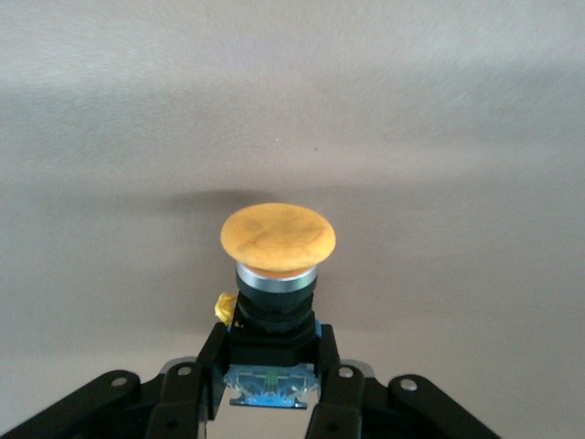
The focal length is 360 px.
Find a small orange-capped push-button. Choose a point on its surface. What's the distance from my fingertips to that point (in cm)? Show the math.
Where the fingertips would meet: at (273, 357), depth ≈ 16.4 cm
Small orange-capped push-button: at (281, 240), depth ≈ 11.7 cm
Forward = object depth − fingertip depth = 11.7 − 16.4 = -4.7 cm
Right of the fingertips ≈ 0.6 cm
Down from the fingertips ≈ -5.7 cm
Distance = √(forward² + right² + down²) = √((-4.7)² + 0.6² + (-5.7)²) = 7.4 cm
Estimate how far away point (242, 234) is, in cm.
11.7
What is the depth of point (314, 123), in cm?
15.9
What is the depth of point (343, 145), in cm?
16.2
